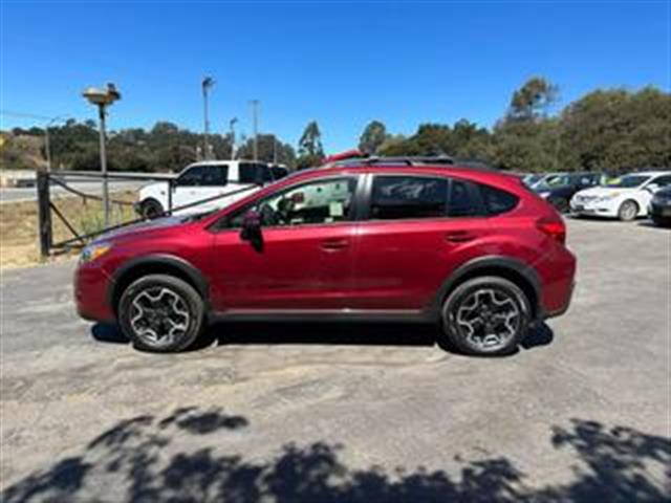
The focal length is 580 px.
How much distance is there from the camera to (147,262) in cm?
511

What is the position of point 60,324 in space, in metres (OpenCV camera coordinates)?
(-2.98, 0.79, 6.33)

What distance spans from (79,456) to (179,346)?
6.03ft

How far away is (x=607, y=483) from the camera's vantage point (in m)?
3.12

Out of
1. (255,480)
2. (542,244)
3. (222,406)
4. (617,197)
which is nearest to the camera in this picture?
(255,480)

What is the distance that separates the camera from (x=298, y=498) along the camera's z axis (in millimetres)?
3004

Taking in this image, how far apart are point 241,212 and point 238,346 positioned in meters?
1.26

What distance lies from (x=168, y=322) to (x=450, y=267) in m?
2.54

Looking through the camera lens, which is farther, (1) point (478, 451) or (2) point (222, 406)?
(2) point (222, 406)

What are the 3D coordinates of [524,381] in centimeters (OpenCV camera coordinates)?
(147, 101, 454)

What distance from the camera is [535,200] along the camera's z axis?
5117mm

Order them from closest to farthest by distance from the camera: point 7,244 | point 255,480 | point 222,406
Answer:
1. point 255,480
2. point 222,406
3. point 7,244

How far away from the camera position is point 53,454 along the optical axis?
11.4 feet

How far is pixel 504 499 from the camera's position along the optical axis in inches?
117

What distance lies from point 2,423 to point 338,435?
2.24 metres

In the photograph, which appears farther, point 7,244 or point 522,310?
point 7,244

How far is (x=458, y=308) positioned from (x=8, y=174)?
77.9m

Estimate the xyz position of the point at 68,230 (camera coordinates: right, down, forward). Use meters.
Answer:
(-6.15, -0.50, 13.46)

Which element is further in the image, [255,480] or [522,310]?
[522,310]

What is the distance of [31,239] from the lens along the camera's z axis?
1502 centimetres

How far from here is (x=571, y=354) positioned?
518 centimetres

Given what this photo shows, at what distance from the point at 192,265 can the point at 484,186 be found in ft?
8.68

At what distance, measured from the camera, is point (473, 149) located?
7644cm
